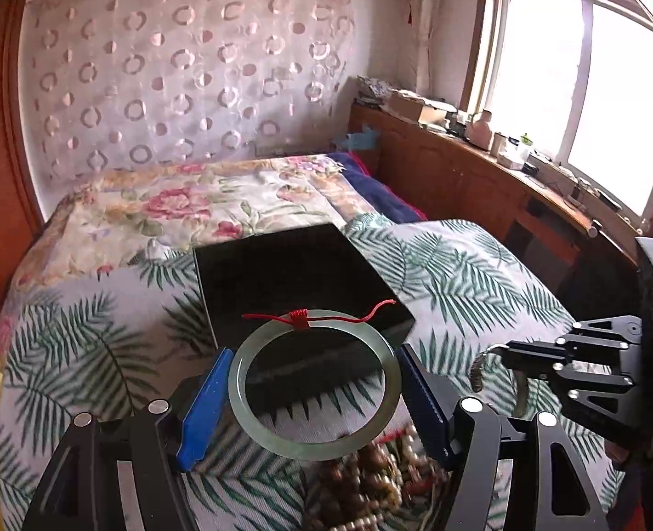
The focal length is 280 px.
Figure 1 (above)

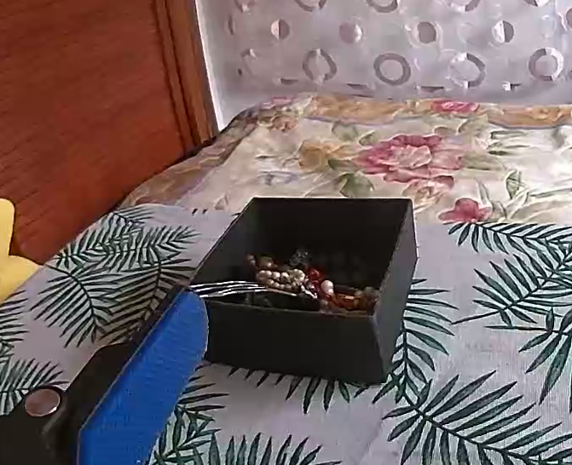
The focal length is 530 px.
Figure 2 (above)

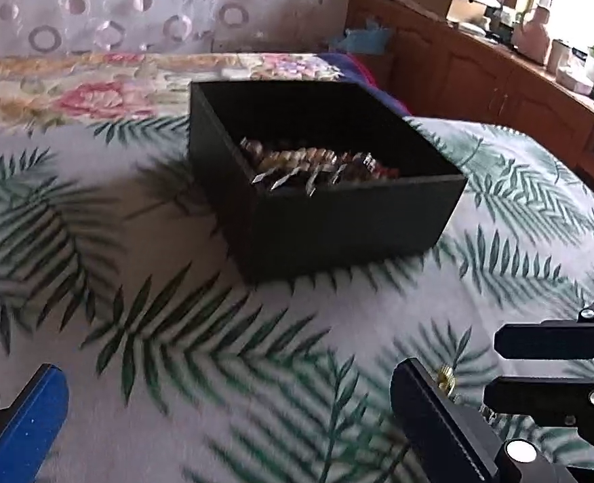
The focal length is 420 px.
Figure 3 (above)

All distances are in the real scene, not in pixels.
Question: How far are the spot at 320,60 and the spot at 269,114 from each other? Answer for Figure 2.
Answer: About 86.3 cm.

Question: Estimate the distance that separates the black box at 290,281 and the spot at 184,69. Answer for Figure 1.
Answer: About 185.6 cm.

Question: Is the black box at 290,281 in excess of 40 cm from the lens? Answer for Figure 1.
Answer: No.

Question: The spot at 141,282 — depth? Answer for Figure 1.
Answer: About 24.3 cm.

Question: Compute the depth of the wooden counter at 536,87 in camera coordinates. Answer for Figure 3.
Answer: About 122.7 cm.

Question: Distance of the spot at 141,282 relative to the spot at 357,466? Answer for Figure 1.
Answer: About 25.5 cm.

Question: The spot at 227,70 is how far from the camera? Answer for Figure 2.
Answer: About 243.5 cm.

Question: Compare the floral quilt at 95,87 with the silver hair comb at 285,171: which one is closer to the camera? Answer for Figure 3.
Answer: The silver hair comb.

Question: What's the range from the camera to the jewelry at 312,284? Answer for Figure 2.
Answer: About 33.0 cm.

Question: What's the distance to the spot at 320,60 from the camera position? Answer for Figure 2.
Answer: About 222.8 cm.

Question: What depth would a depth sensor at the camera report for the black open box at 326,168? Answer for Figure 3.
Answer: About 22.6 cm.

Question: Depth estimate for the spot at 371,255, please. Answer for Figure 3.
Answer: About 22.9 cm.

